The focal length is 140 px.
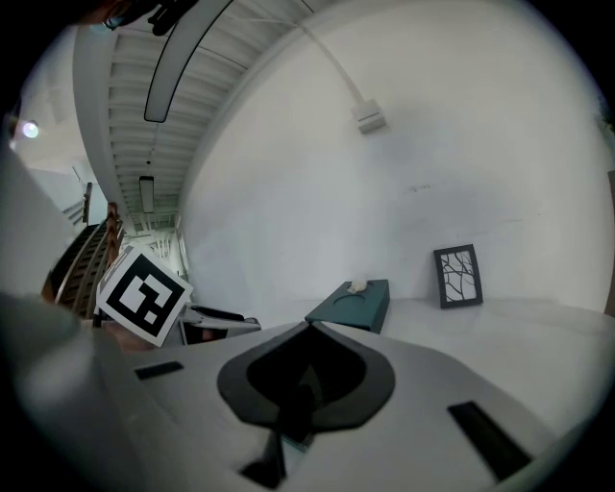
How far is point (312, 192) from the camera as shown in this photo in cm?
52.9

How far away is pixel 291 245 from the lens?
2.067 ft

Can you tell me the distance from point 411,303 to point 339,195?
1.331 feet

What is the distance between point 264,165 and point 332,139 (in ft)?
1.23

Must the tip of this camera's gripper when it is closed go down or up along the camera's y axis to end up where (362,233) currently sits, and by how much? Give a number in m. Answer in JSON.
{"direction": "up", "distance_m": 0.102}

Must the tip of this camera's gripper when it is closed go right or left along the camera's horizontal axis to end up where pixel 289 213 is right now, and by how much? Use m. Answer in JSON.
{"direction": "left", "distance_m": 0.078}

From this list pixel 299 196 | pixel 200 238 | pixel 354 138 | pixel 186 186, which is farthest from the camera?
pixel 186 186

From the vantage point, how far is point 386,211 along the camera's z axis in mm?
393

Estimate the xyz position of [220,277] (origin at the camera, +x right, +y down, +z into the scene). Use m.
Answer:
(-0.820, 0.265, 1.208)

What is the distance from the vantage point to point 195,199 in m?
1.45

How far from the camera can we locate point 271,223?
27.02 inches

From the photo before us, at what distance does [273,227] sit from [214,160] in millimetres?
1005

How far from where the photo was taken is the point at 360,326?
0.781 ft

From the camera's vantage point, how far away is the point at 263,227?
72.4 centimetres

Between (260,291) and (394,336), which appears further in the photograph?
(260,291)

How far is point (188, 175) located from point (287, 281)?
230.0cm

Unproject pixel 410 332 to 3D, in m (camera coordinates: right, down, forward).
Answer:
(0.221, 0.185, 0.254)

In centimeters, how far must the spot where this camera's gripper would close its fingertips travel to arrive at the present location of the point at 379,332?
26.5

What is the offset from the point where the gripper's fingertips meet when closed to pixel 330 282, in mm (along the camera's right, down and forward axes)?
(85, 75, 436)

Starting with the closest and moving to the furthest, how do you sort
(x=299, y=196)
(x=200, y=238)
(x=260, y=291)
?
(x=299, y=196)
(x=260, y=291)
(x=200, y=238)

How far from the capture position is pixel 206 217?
4.106 ft

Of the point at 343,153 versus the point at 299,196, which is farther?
the point at 299,196

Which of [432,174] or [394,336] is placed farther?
[432,174]

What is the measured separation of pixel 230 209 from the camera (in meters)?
0.92

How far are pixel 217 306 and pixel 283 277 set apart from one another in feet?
4.31

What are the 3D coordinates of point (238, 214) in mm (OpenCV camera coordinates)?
(-448, -214, 856)

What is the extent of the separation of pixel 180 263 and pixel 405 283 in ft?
13.22
